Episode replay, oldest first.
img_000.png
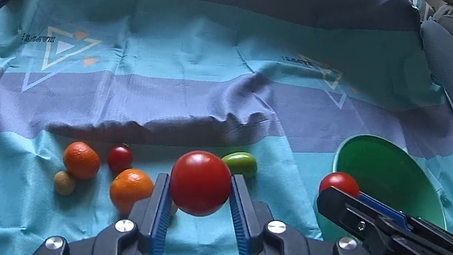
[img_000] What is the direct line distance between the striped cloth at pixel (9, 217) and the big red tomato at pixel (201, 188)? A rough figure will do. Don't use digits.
two hundred ten millimetres
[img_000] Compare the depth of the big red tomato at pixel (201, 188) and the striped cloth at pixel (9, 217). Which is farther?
the striped cloth
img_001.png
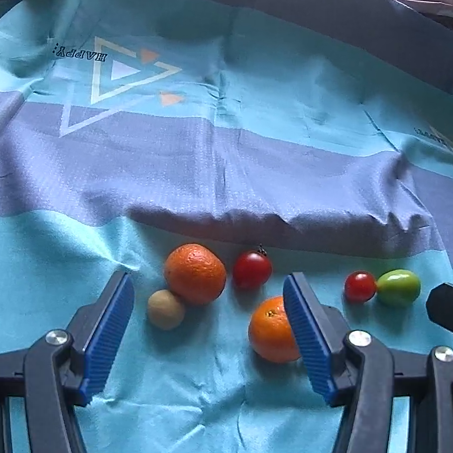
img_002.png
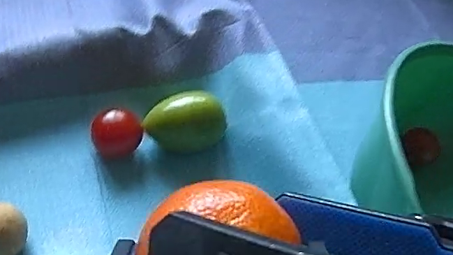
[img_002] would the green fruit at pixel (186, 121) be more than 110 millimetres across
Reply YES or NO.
NO
